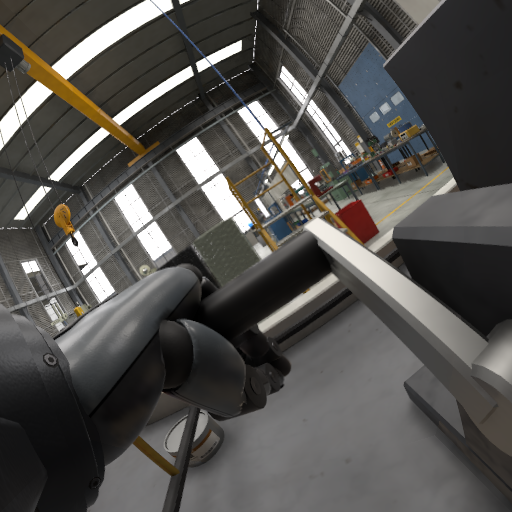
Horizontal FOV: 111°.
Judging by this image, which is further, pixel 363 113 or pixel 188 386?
pixel 363 113

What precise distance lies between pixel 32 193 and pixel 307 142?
730.85 inches

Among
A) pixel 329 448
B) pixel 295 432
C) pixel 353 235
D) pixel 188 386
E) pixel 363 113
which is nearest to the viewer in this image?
pixel 188 386

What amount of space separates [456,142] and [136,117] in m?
17.84

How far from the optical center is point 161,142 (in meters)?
16.38

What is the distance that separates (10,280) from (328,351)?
696.75 inches

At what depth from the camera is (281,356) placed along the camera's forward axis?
16.0 centimetres

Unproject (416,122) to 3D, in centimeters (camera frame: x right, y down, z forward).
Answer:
(567.6, -472.1, 735.0)

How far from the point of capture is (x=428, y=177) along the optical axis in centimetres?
433.6

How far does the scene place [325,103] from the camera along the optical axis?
12.16 metres

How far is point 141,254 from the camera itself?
667.74 inches

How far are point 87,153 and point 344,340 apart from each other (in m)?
18.18

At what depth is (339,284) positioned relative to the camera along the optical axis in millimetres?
475

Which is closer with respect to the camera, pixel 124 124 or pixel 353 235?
pixel 353 235

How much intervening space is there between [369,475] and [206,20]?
1478.9 centimetres

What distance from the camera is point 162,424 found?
46.3 centimetres

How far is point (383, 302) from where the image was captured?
75 millimetres

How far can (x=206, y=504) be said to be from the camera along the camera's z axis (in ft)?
0.69

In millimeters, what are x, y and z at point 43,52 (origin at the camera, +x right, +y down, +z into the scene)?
(-7750, -7422, 5327)

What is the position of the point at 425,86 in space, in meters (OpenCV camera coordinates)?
(0.139, -0.139, 0.154)

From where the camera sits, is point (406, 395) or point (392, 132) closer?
point (406, 395)

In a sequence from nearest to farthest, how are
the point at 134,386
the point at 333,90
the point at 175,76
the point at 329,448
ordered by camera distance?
the point at 134,386
the point at 329,448
the point at 333,90
the point at 175,76

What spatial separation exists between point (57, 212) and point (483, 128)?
5254 millimetres
